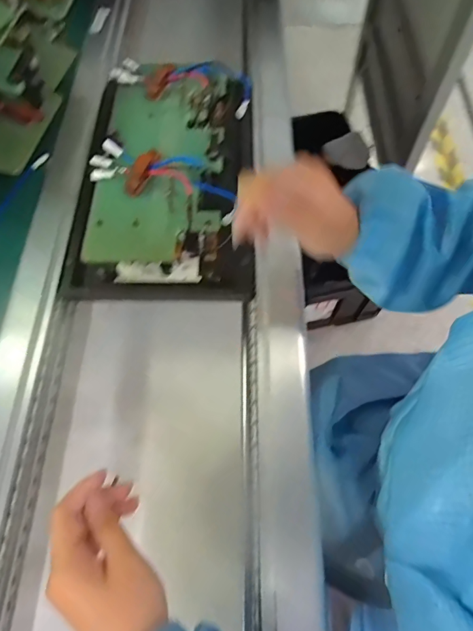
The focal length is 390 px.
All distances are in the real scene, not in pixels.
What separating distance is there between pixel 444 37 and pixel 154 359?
90.7 centimetres

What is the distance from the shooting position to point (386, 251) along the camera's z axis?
0.320 metres

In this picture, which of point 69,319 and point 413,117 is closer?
point 69,319

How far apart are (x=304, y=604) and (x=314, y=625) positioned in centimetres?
1.4

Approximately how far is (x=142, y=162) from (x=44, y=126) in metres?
0.144

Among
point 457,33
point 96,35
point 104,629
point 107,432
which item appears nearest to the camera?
point 104,629

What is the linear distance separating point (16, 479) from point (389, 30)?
53.10 inches

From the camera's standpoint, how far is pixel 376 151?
3.764 feet

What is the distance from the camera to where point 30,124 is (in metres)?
0.441

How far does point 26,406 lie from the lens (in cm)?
35.8

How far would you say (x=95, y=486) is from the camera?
11.63 inches

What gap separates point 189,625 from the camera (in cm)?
37.7

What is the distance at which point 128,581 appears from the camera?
26.6 cm

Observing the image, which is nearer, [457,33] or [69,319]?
[69,319]

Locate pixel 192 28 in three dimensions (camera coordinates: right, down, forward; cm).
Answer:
(-10.4, -68.1, 92.5)

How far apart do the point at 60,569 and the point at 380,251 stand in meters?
0.326

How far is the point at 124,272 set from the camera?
416 millimetres

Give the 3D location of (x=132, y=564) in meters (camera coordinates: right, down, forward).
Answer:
(-0.073, 0.174, 0.273)

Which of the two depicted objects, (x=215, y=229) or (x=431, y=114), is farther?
(x=431, y=114)

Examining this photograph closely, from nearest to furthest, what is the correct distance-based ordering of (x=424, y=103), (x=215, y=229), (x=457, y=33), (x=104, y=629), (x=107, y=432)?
(x=104, y=629), (x=215, y=229), (x=107, y=432), (x=457, y=33), (x=424, y=103)

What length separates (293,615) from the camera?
294mm

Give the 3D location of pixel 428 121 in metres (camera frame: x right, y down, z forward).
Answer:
(0.516, -0.522, 1.049)

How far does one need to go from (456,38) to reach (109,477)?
1051 millimetres
